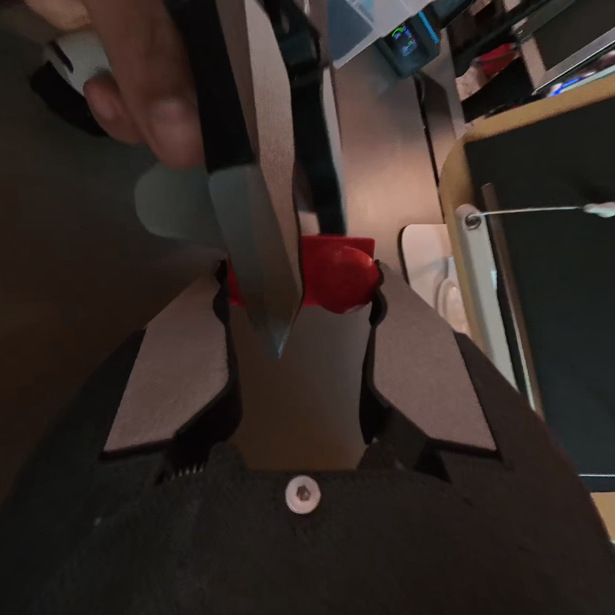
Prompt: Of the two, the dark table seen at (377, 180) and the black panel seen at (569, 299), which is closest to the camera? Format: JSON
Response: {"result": "black panel"}

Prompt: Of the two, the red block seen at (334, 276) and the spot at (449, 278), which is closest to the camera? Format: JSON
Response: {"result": "red block seen at (334, 276)"}

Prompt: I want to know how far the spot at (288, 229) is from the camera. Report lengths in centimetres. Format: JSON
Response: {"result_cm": 8.8}

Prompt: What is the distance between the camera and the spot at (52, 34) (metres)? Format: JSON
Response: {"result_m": 0.139}

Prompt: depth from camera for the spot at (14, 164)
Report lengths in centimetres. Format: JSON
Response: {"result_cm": 12.3}

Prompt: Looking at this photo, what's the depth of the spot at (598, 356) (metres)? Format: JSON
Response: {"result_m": 0.229}

